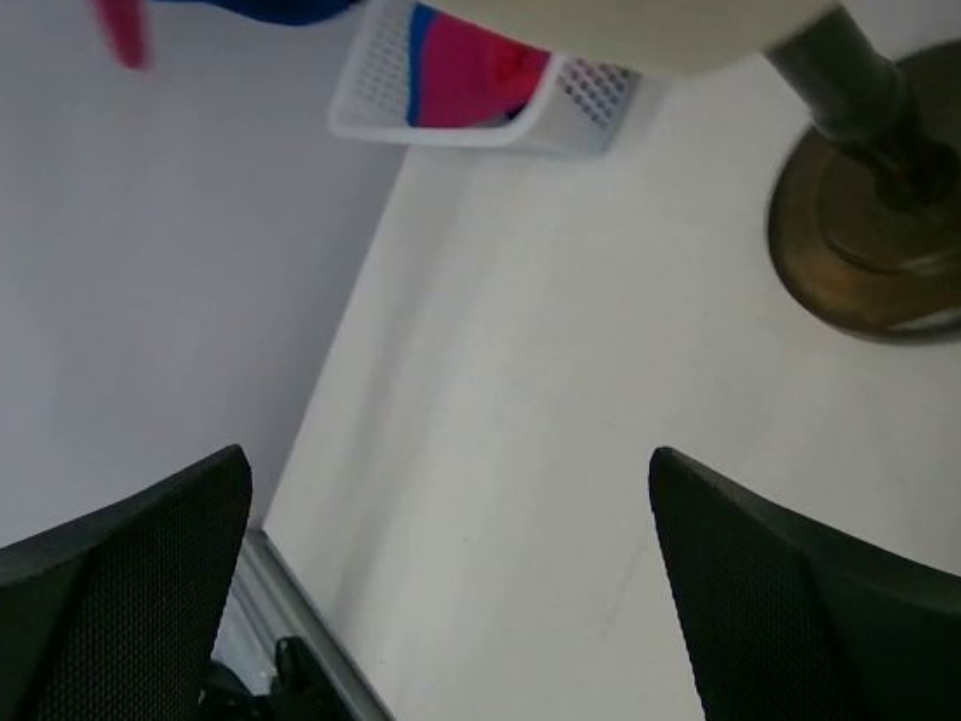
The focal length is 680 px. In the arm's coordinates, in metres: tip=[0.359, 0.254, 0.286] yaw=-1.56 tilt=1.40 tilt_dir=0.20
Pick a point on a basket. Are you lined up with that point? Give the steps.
Basket: at (563, 107)
Where the gripper would land, going straight down: (893, 576)
Offset right in the picture ≈ -0.101 m
Offset up in the picture ≈ 0.316 m
Picture right, in the arm's axes = (cos(yaw), sin(yaw)) = (cos(-1.56), sin(-1.56)) = (0.011, -1.000)
Picture up, in the arm's axes = (-sin(yaw), cos(yaw)) = (1.000, 0.011)
Move = offset right · picture right + offset up · picture up = -0.101 · (0.011, -1.000) + 0.316 · (1.000, 0.011) = (0.315, 0.104) m
New position = tip + move = (0.359, 0.254) + (0.315, 0.104) = (0.674, 0.358) m
Length of the move = √(0.315² + 0.104²) = 0.332 m
Lined up (within 0.02 m)? 0.332 ≥ 0.02, so no
